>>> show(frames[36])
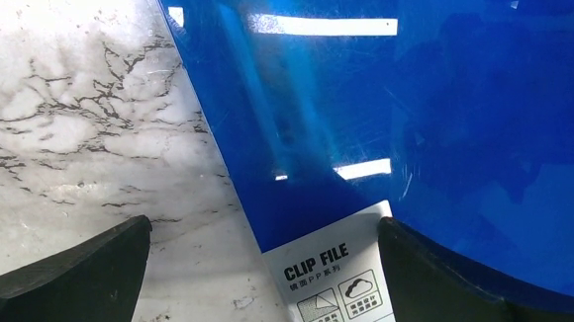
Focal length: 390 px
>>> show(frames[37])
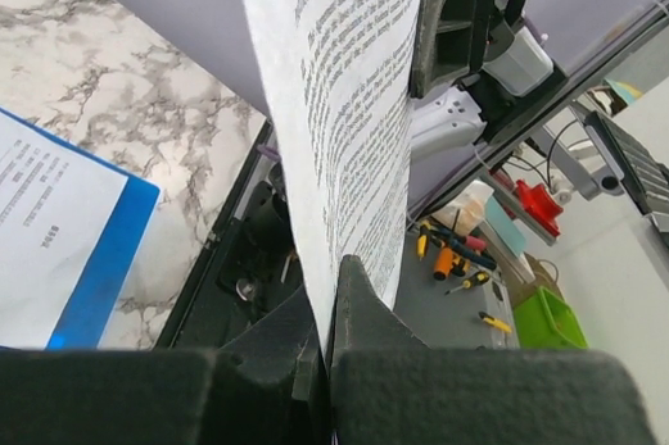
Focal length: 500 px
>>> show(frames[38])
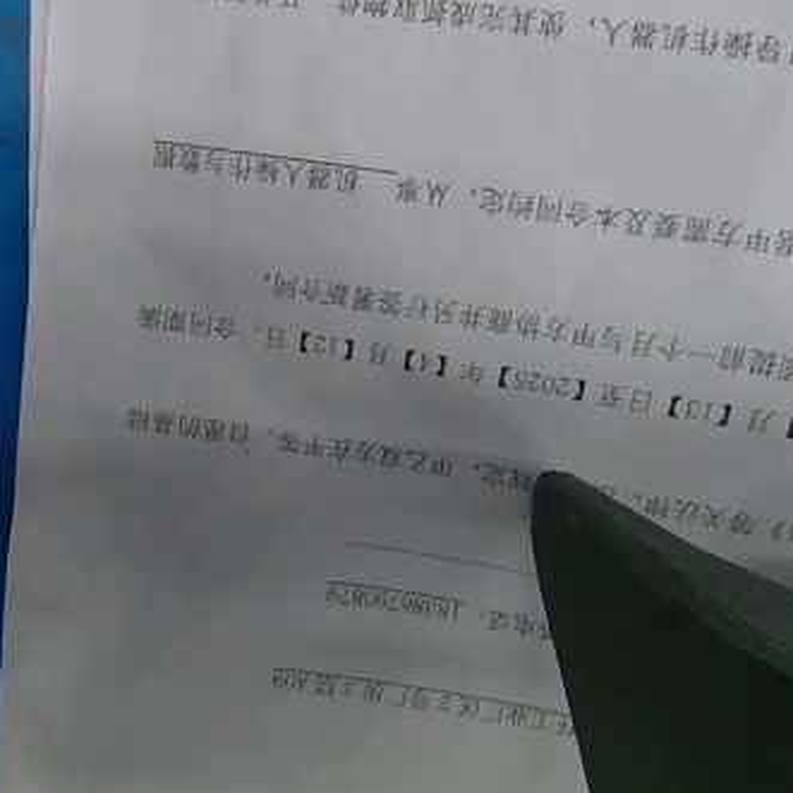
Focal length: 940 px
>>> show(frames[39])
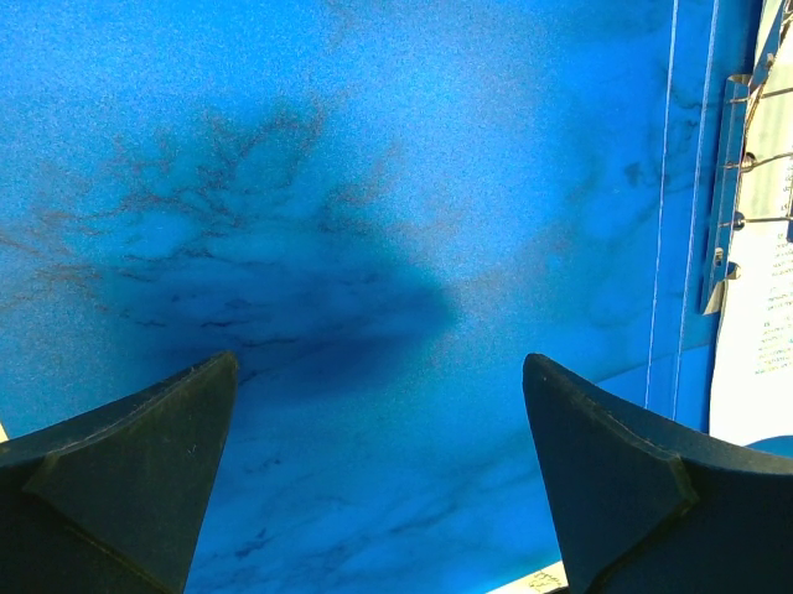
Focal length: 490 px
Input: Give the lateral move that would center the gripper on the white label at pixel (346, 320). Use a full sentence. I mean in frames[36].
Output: The sideways correction needed to align the end effector with the white label at pixel (346, 320) is 34 millimetres right.
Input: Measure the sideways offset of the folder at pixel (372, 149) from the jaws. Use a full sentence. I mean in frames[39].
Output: The sideways correction needed to align the end effector with the folder at pixel (372, 149) is 2 millimetres left.
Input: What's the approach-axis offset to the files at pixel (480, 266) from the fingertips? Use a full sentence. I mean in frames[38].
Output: Projected onto the approach axis, the distance from the fingertips to the files at pixel (480, 266) comes to 23 millimetres.
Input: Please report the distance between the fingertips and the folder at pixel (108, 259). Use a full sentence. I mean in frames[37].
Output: The folder at pixel (108, 259) sits 381 millimetres from the gripper's fingertips.
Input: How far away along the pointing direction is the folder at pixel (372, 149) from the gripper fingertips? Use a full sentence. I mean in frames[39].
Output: Along the tool axis, the folder at pixel (372, 149) sits beyond the tool tip by 49 millimetres.
